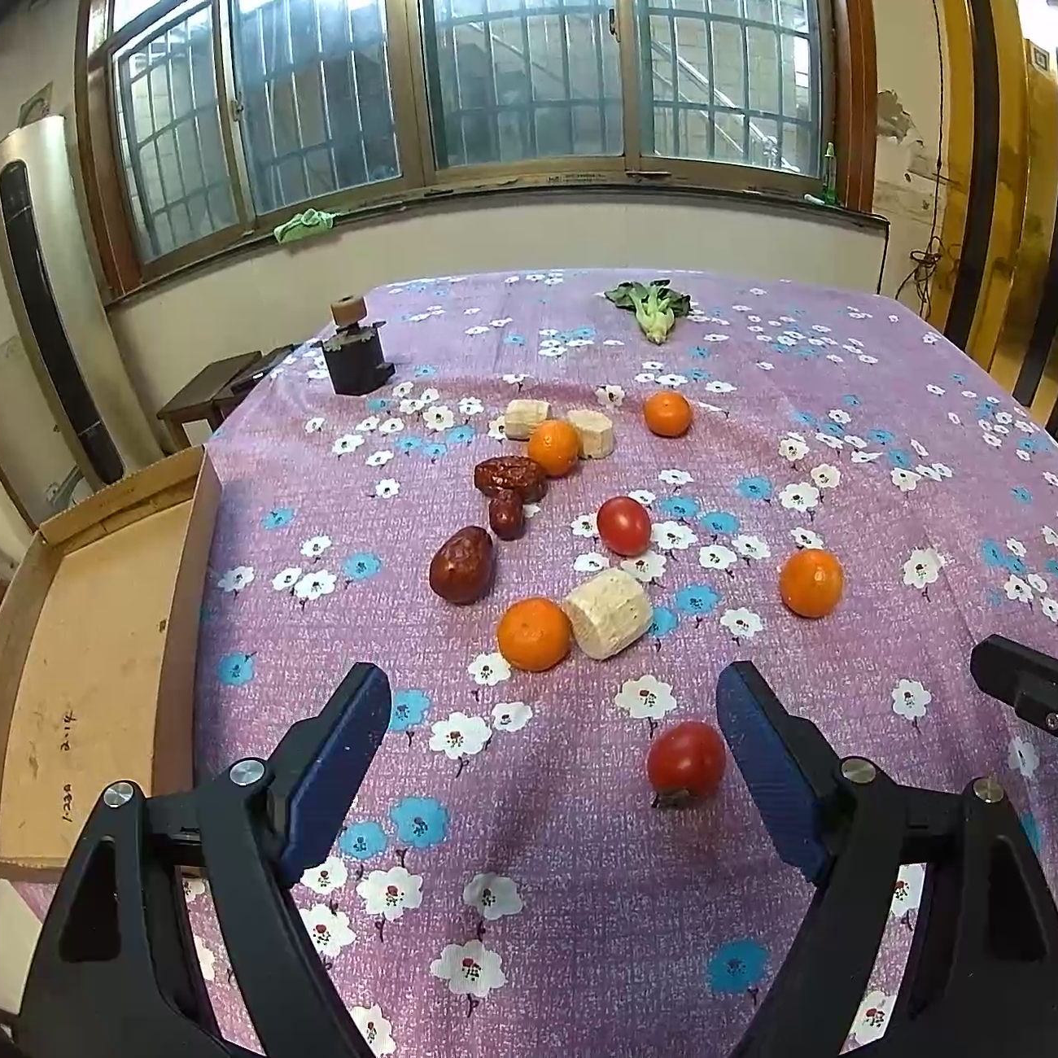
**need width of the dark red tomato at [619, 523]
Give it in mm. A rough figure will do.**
approx. 29 millimetres

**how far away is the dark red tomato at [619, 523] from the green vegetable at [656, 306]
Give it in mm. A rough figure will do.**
approx. 367 millimetres

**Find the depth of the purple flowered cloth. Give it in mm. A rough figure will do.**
approx. 144 millimetres

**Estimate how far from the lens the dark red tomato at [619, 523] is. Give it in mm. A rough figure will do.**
approx. 262 millimetres

